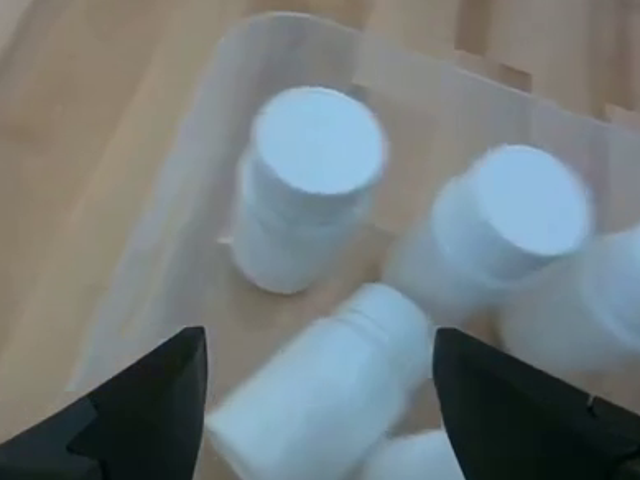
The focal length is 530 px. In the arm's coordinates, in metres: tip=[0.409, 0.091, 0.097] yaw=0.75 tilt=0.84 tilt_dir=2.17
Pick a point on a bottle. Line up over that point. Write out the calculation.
Bottle: at (310, 410)
Going straight down, the gripper lands at: (284, 399)
Gap right in the image: about 0.007 m
Gap up in the image: about -0.003 m
Image right, in the arm's axes = (cos(yaw), sin(yaw)) = (cos(0.75), sin(0.75)) = (0.732, 0.682)
Image up, in the arm's axes = (-sin(yaw), cos(yaw)) = (-0.682, 0.732)
Move = gap right * image right + gap up * image up = 0.007 * (0.732, 0.682) + (-0.003) * (-0.682, 0.732) = (0.007, 0.003) m
Goal = tip + move = (0.409, 0.091) + (0.007, 0.003) = (0.416, 0.094) m
Distance to move = sqrt(0.007^2 + 0.003^2) = 0.008 m
Lined up to begin with (within 0.02 m)? 0.008 < 0.02, so yes
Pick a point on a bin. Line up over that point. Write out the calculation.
Bin: at (170, 239)
Going straight down, the gripper lands at: (284, 399)
Gap right in the image: about -0.038 m
Gap up in the image: about 0.069 m
Image right, in the arm's axes = (cos(yaw), sin(yaw)) = (cos(0.75), sin(0.75)) = (0.732, 0.682)
Image up, in the arm's axes = (-sin(yaw), cos(yaw)) = (-0.682, 0.732)
Move = gap right * image right + gap up * image up = -0.038 * (0.732, 0.682) + 0.069 * (-0.682, 0.732) = (-0.075, 0.025) m
Goal = tip + move = (0.409, 0.091) + (-0.075, 0.025) = (0.334, 0.116) m
Distance to move = sqrt((-0.075)^2 + 0.025^2) = 0.079 m
Lined up to begin with (within 0.02 m)? 0.079 >= 0.02, so no
